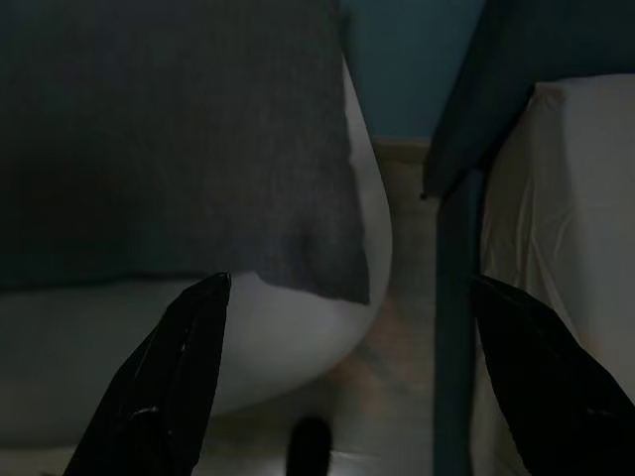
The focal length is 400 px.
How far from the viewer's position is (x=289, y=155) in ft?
0.813

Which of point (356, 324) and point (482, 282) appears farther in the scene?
point (356, 324)

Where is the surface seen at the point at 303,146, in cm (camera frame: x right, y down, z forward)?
(-0.8, -5.3, 25.2)

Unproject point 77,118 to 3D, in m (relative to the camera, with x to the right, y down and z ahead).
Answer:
(-0.143, -0.068, 0.238)

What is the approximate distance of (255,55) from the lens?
0.835 ft

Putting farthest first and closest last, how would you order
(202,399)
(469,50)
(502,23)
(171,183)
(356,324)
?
(469,50) → (502,23) → (356,324) → (171,183) → (202,399)

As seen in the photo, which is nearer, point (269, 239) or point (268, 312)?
point (269, 239)

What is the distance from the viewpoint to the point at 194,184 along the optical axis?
240mm

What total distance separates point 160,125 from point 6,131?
0.090 m

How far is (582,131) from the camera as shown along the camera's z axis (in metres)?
0.378

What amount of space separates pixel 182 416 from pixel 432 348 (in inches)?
27.84

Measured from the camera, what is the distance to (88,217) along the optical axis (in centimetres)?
24.6

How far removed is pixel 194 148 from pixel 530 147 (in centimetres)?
36.2

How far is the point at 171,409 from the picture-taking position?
0.068 meters

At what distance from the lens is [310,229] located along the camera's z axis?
0.249m

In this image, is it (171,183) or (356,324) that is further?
(356,324)

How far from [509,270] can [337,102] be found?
27.7 centimetres

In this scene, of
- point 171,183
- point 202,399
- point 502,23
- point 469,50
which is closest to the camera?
point 202,399

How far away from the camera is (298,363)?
30.2 cm

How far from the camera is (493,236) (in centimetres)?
48.5

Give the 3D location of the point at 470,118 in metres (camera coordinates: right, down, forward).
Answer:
(0.211, -0.153, 0.538)

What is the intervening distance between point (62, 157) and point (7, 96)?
0.048 metres

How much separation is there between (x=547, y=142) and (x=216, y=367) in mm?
425
